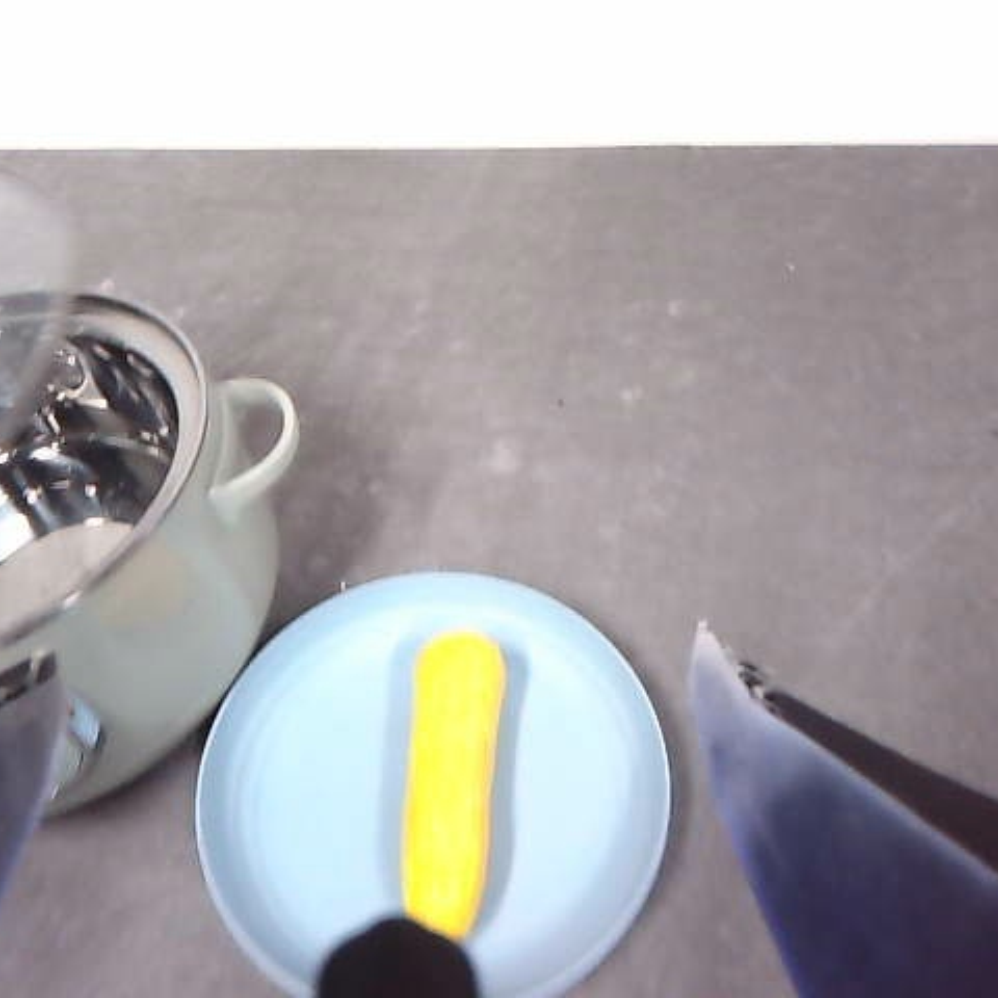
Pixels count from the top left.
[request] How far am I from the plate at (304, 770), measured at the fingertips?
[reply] 31.1 centimeters
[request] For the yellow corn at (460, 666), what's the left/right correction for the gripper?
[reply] 3.5 centimeters to the right
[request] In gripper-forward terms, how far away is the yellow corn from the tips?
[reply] 24.0 centimeters
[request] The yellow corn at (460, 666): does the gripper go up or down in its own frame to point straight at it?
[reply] down
